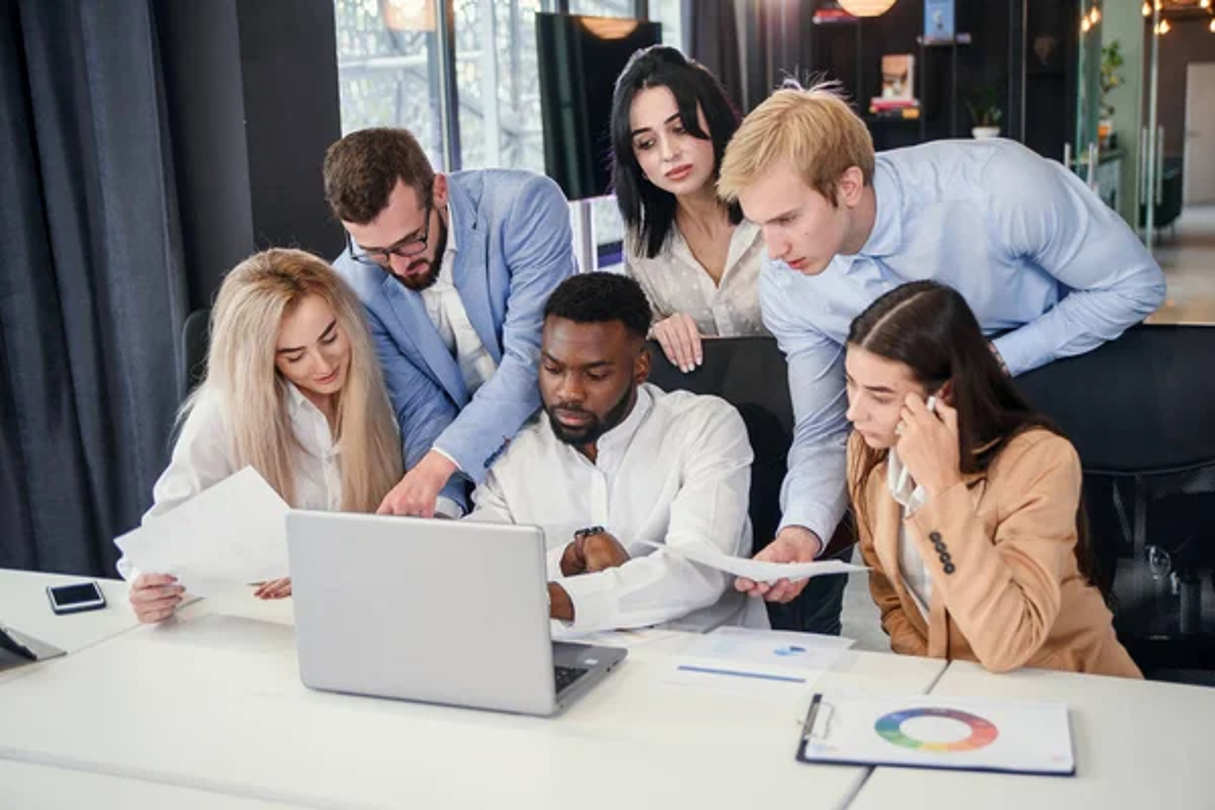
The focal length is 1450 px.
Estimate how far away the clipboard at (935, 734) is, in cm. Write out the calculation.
Endpoints: (802, 725), (1073, 739)
True span ≈ 29.7 cm
Span in pixels = √((1073 − 802)² + (739 − 725)²) = 271 px
Distance from the camera = focal length × true span ÷ span in pixels = 1450 × 29.7 ÷ 271 = 158.9 cm
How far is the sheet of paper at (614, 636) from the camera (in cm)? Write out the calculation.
Endpoints: (551, 633), (690, 638)
True span ≈ 19.6 cm
Span in pixels = √((690 − 551)² + (638 − 633)²) = 139 px
Distance from the camera = focal length × true span ÷ span in pixels = 1450 × 19.6 ÷ 139 = 204.5 cm
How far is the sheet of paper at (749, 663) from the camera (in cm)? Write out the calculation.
Endpoints: (669, 679), (852, 641)
True span ≈ 24.4 cm
Span in pixels = √((852 − 669)² + (679 − 641)²) = 187 px
Distance from the camera = focal length × true span ÷ span in pixels = 1450 × 24.4 ÷ 187 = 189.2 cm
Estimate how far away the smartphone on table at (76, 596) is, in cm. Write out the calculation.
Endpoints: (49, 602), (104, 595)
True span ≈ 8.8 cm
Span in pixels = √((104 − 49)² + (602 − 595)²) = 55 px
Distance from the camera = focal length × true span ÷ span in pixels = 1450 × 8.8 ÷ 55 = 232.0 cm
